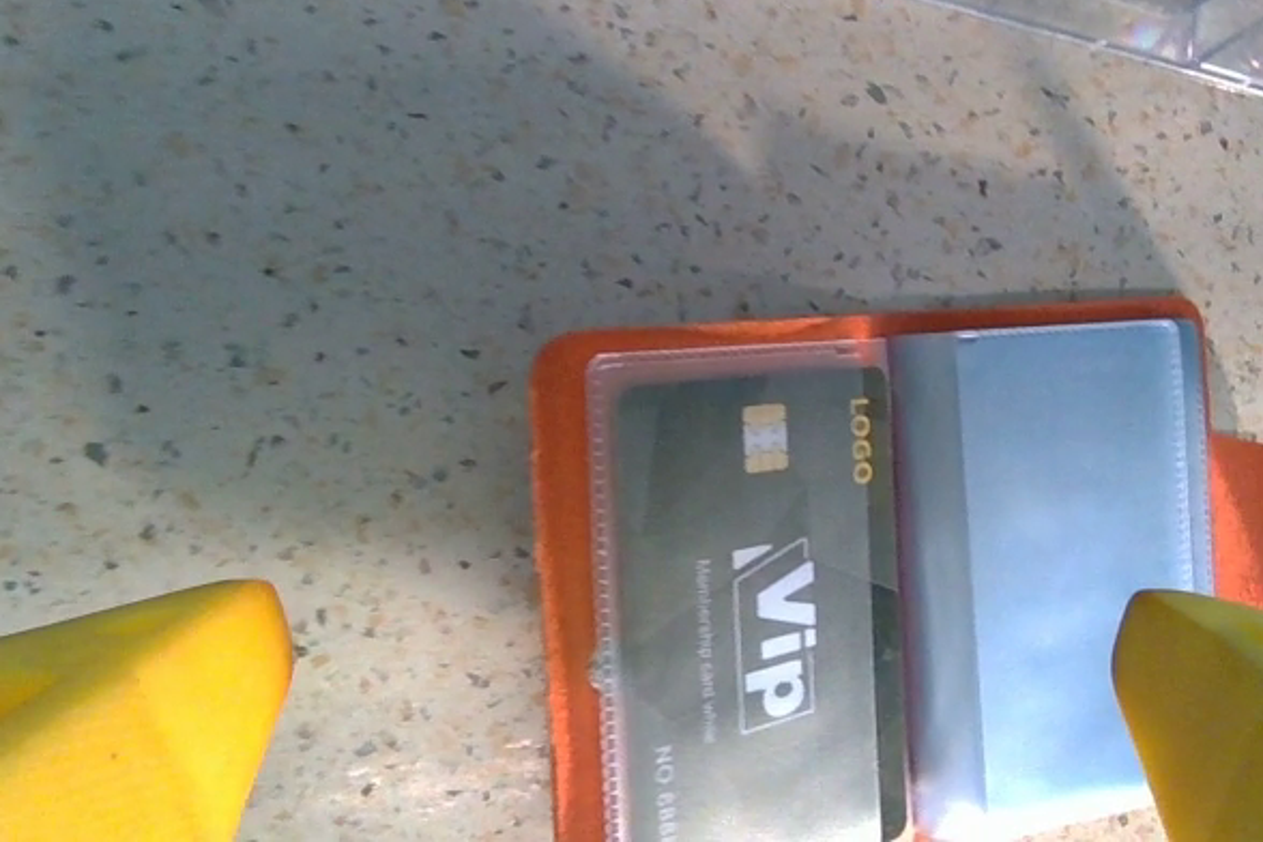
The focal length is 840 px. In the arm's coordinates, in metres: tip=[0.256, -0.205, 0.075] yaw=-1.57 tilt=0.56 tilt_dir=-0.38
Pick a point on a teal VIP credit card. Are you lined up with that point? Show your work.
Teal VIP credit card: pixel (757, 626)
Spot straight below the gripper: (639, 551)
Gap right in the image ≈ 0.020 m
Gap up in the image ≈ -0.014 m
Image right, in the arm's axes = (cos(yaw), sin(yaw)) = (cos(-1.57), sin(-1.57)) = (0.001, -1.000)
Image up, in the arm's axes = (-sin(yaw), cos(yaw)) = (1.000, 0.001)
Move = gap right · image right + gap up · image up = 0.020 · (0.001, -1.000) + (-0.014) · (1.000, 0.001) = (-0.014, -0.020) m
Goal = tip + move = (0.256, -0.205) + (-0.014, -0.020) = (0.242, -0.225) m
Length of the move = √((-0.014)² + (-0.020)²) = 0.024 m
Lined up (within 0.02 m)? 0.024 ≥ 0.02, so no
